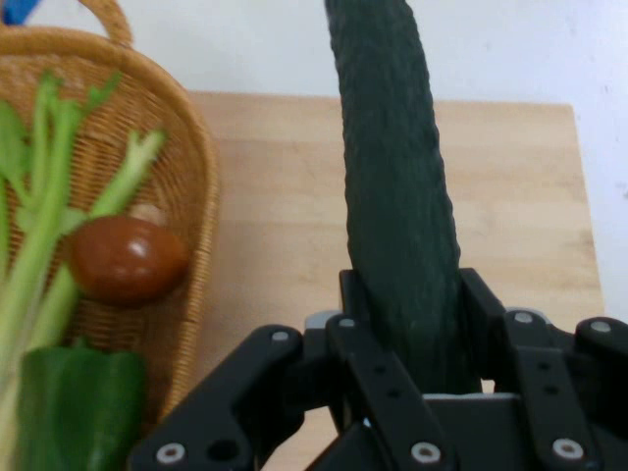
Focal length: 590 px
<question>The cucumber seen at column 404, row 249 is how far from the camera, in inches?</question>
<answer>That's 6.8 in.</answer>
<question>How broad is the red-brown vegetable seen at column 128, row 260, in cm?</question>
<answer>Somewhere near 7.5 cm.</answer>
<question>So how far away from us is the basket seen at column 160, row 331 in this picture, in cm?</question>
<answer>That's 41.2 cm.</answer>
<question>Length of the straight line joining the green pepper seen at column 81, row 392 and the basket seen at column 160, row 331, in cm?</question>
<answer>That's roughly 8.1 cm.</answer>
